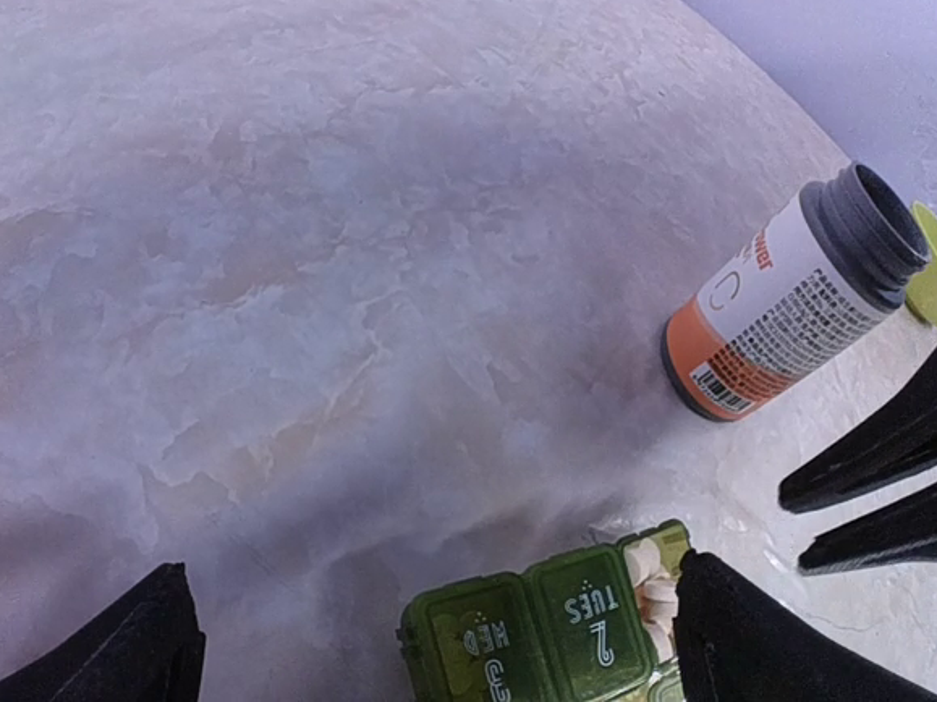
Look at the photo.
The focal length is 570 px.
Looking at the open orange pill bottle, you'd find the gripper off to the left in this shot.
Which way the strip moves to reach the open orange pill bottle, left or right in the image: right.
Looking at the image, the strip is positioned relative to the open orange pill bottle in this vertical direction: down.
